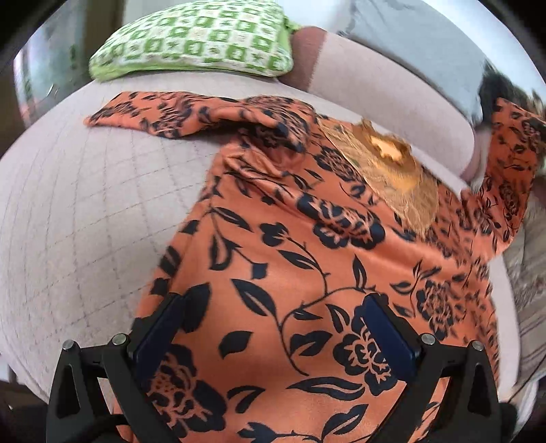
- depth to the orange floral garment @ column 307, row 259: 153 mm
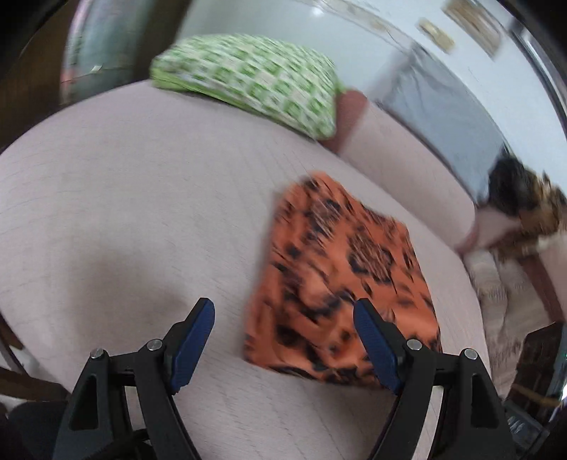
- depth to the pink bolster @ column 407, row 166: 589 mm
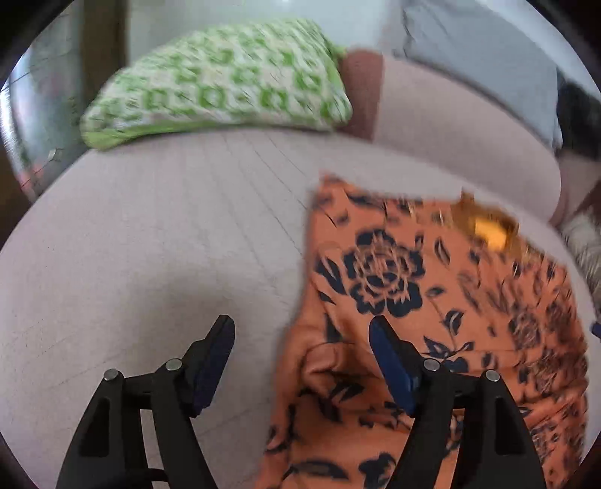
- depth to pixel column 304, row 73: 275 mm
